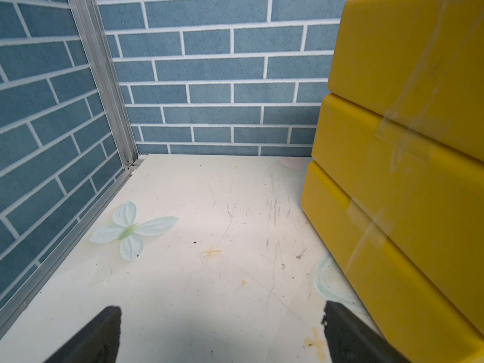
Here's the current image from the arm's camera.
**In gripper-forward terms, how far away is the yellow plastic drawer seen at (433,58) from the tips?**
7.9 centimetres

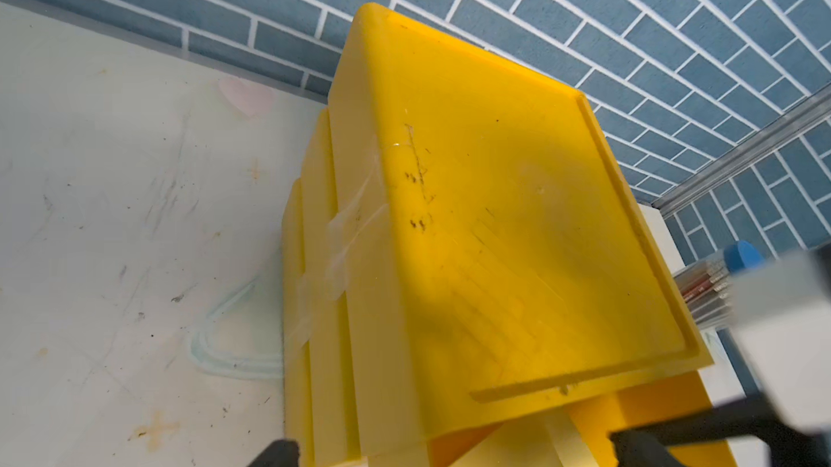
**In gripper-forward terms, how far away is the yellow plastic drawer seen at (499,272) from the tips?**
8.0 centimetres

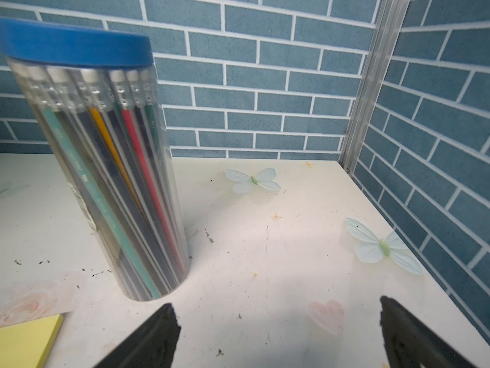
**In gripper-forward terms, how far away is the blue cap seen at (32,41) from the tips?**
5.2 centimetres

